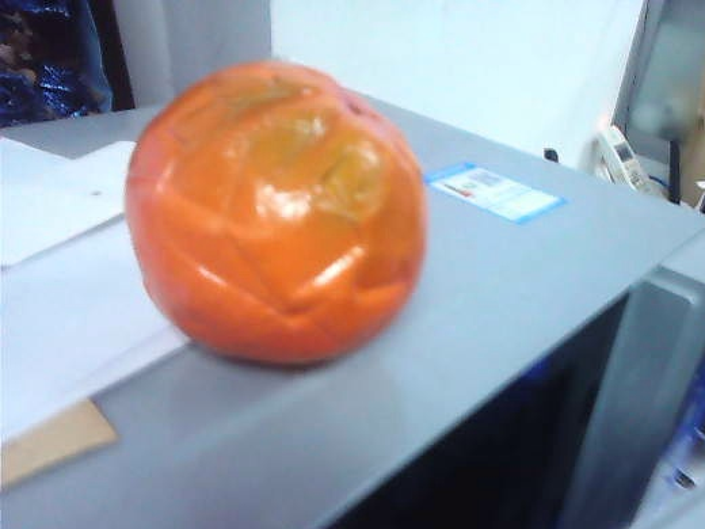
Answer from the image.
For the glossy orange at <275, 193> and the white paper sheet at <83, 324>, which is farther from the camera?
The white paper sheet
